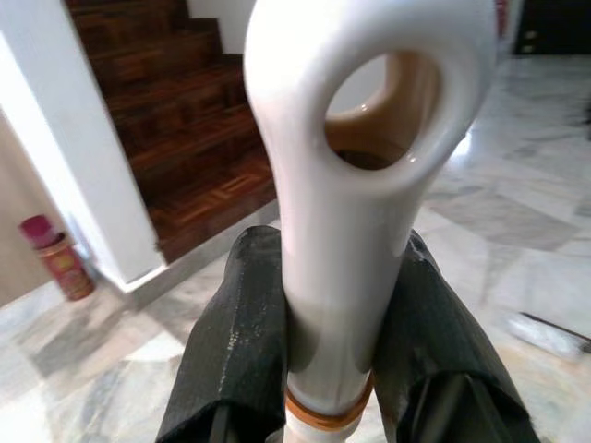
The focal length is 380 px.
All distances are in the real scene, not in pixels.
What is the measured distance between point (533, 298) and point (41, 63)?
1.37 m

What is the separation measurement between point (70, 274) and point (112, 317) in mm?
207

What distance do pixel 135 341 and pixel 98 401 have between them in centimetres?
17.9

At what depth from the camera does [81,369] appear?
101.9 cm

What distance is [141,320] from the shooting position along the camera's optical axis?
114.6 cm

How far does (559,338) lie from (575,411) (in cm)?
15.8

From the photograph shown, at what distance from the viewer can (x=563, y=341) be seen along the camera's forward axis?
0.88m

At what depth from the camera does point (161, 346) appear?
3.446 ft

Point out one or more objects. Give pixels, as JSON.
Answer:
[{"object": "broom handle", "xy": [355, 185]}]

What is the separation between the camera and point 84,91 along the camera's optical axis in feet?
2.99

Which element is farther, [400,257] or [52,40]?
[52,40]

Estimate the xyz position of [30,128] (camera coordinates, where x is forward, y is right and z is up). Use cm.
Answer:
(95.2, -68.3, 23.1)

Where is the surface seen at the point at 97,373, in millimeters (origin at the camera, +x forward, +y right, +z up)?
(1001, -541, -414)

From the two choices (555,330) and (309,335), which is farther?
(555,330)

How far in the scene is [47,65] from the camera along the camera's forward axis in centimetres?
85.5

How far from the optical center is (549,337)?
891 millimetres

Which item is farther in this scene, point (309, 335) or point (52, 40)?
point (52, 40)

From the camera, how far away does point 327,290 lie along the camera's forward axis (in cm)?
6.1
